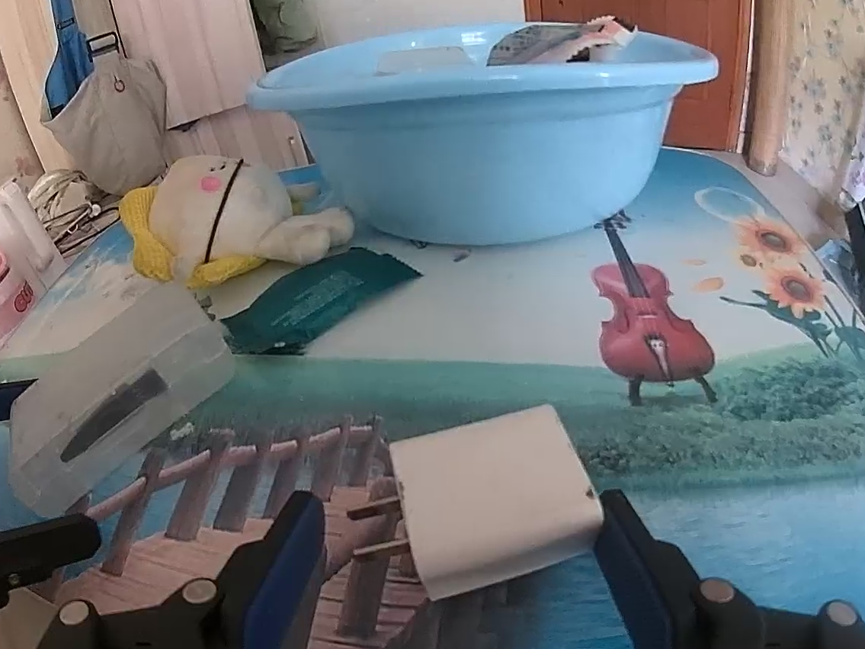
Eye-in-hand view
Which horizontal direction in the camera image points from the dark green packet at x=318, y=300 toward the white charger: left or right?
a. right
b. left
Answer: a.
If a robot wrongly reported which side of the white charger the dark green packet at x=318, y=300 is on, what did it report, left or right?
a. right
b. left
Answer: a.
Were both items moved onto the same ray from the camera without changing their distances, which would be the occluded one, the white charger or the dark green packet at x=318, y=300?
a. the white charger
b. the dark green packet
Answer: b.
